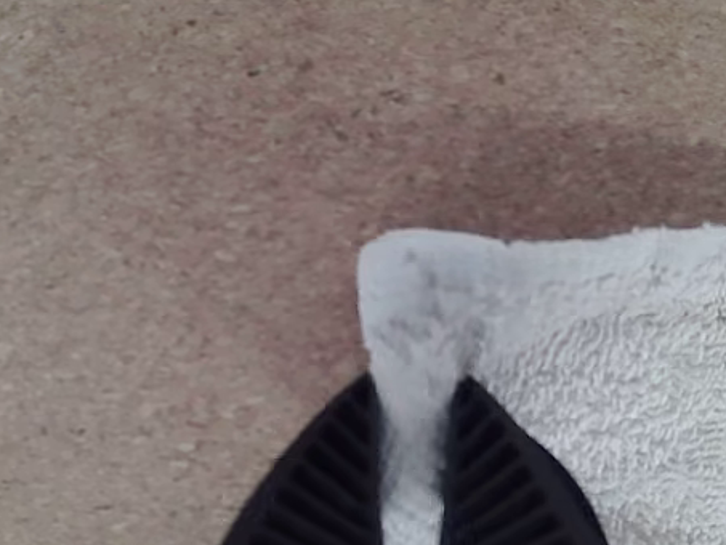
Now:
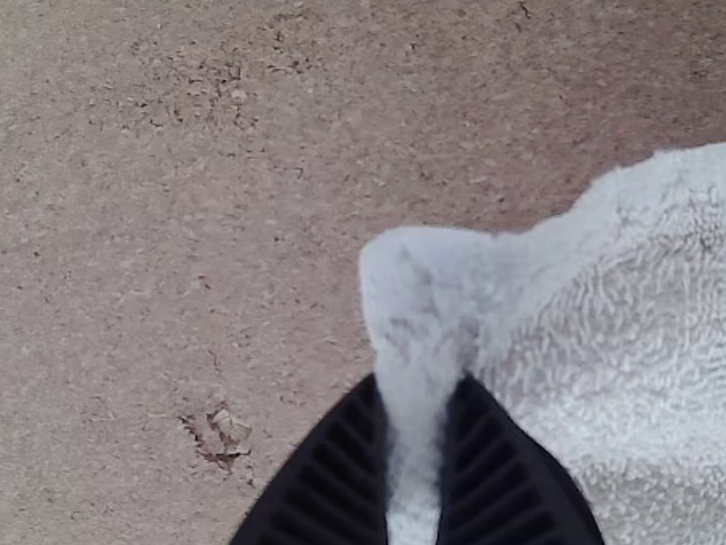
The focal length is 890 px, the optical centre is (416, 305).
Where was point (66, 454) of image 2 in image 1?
out of view
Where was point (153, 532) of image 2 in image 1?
out of view
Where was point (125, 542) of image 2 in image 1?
out of view
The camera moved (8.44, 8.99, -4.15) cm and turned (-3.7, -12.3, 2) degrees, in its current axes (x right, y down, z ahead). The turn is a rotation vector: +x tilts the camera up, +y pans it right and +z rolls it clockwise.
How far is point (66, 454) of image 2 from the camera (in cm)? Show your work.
Match in image 1: out of view, so can't triangulate
Depth ≈ 18.3 cm
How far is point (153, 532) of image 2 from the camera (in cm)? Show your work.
Match in image 1: out of view, so can't triangulate
Depth ≈ 18.3 cm
